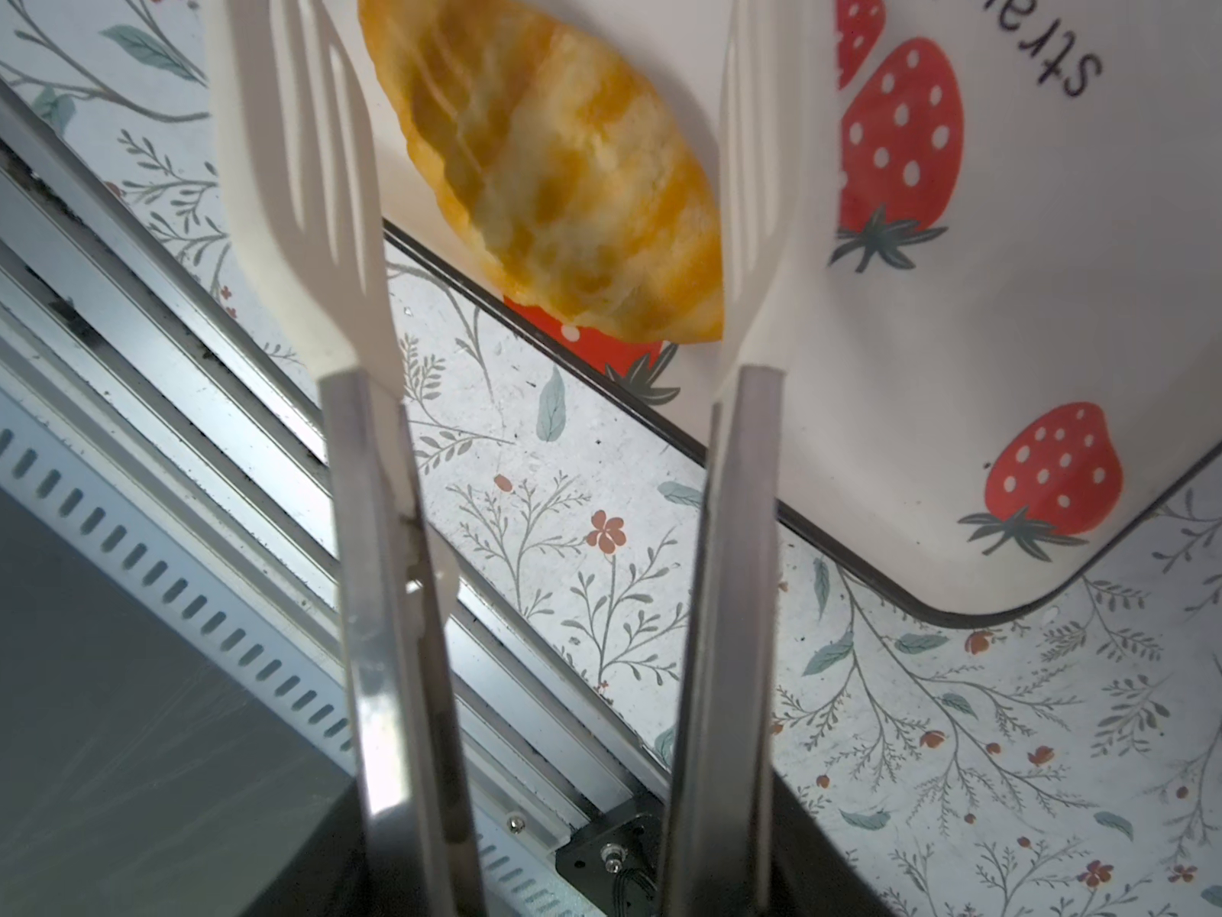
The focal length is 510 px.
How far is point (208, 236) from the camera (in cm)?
18.9
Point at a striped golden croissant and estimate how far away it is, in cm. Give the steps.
Pixel: (546, 144)
Endpoints: (449, 222), (659, 98)
Apparent span = sqrt((659 - 449)^2 + (222 - 98)^2) = 244 px
True span: about 6.5 cm
Depth = focal length * true span / apparent span = 510 * 6.5 / 244 = 13.6 cm
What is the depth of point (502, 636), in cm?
24.3
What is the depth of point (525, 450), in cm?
21.3
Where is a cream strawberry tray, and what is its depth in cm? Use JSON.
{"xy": [1050, 326], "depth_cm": 18.7}
